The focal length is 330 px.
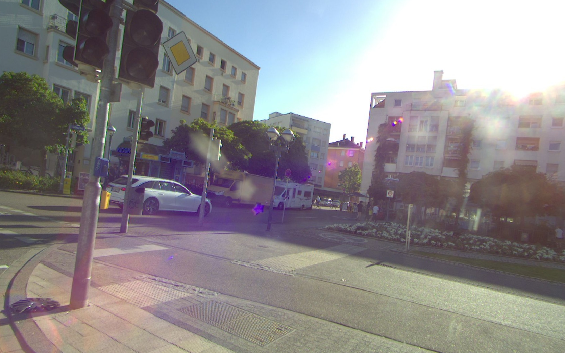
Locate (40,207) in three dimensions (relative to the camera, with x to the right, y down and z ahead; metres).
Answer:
(-8.51, 1.04, 11.74)

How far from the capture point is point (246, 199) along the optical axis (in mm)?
26231

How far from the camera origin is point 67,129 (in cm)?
1775

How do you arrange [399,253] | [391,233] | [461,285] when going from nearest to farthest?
[461,285] → [399,253] → [391,233]

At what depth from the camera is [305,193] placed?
34.0 metres

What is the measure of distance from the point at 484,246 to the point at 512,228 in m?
15.0

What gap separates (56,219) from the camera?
375 inches

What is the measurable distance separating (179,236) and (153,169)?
14.9 meters

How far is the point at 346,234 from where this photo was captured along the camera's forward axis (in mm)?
14699

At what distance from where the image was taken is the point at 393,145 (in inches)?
2006

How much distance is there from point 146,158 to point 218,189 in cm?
522

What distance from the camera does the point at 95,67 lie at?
11.5 ft

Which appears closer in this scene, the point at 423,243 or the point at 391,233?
the point at 423,243

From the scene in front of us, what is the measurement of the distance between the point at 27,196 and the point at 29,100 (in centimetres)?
454

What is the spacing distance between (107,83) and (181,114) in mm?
34802

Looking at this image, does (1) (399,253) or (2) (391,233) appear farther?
(2) (391,233)

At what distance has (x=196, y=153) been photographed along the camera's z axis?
26376mm

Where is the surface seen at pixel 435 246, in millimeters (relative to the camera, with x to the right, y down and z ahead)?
(6292, 2785, 13571)

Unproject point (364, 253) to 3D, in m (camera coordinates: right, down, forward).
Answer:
(2.56, 2.32, 10.27)

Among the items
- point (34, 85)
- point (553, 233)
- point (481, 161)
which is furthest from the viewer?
point (481, 161)

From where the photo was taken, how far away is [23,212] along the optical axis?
32.7ft

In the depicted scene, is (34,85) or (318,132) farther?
(318,132)

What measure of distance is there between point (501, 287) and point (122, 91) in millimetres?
8666
